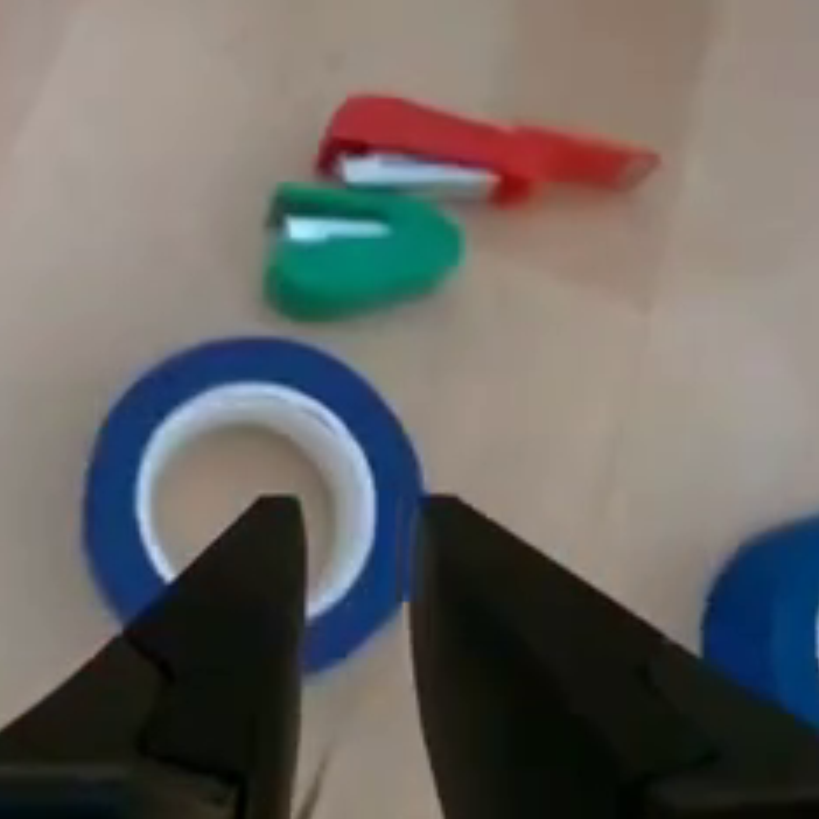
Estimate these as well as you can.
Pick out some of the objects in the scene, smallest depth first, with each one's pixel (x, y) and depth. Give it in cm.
blue tape roll: [302, 393], 21.5 cm
green plastic clip: [337, 253], 23.2 cm
red plastic clip: [376, 141], 23.8 cm

